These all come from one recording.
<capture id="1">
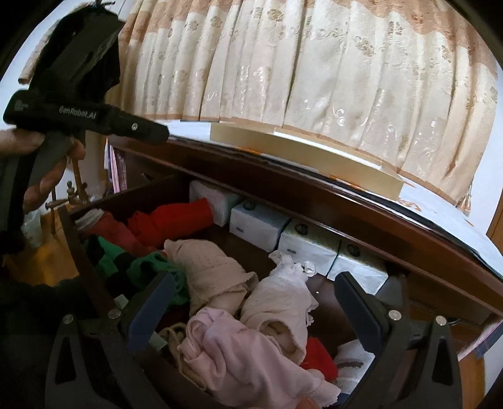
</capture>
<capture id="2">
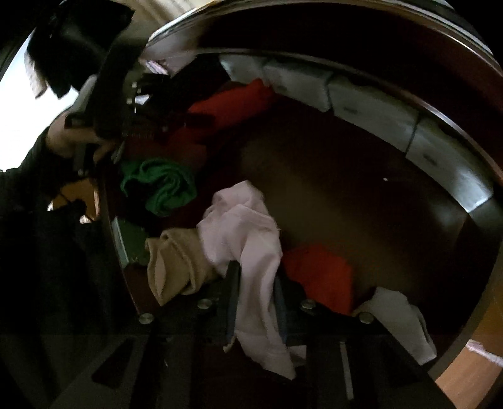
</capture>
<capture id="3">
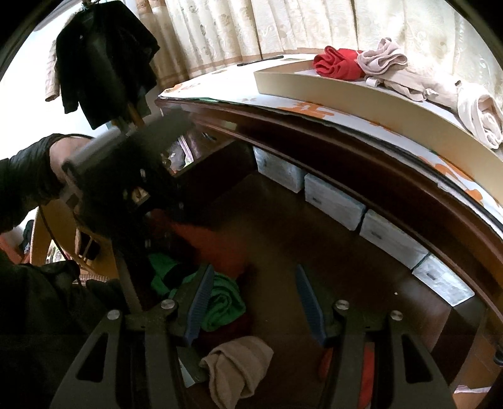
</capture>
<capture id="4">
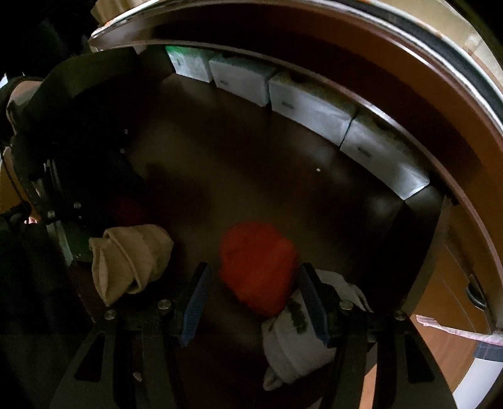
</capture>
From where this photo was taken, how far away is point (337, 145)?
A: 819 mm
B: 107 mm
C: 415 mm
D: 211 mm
D: 211 mm
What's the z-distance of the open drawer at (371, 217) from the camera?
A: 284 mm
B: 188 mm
B: 188 mm
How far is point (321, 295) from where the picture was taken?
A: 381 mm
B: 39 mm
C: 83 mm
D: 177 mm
C: 83 mm
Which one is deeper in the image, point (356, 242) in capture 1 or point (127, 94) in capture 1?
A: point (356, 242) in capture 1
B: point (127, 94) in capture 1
B: point (127, 94) in capture 1
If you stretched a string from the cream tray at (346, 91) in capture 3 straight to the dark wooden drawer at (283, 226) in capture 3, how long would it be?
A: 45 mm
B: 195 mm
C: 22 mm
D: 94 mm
B: 195 mm
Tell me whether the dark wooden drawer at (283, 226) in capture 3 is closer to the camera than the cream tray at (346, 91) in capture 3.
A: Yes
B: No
B: No
